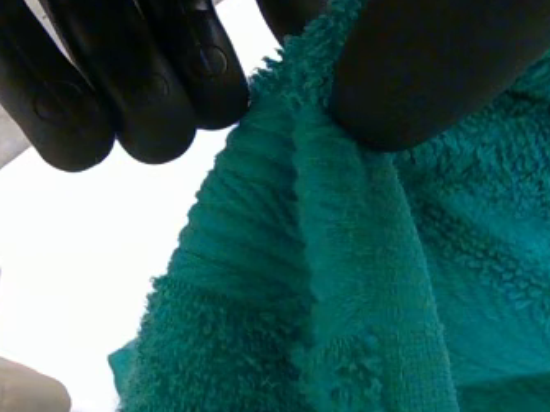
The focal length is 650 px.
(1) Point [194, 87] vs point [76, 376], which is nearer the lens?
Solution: point [194, 87]
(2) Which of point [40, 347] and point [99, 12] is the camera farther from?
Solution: point [40, 347]
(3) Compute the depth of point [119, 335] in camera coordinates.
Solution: ~30.5 cm
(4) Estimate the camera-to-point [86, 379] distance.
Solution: ~29.1 cm
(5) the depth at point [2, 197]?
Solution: ~51.5 cm
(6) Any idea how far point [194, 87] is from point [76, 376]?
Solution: ~21.5 cm
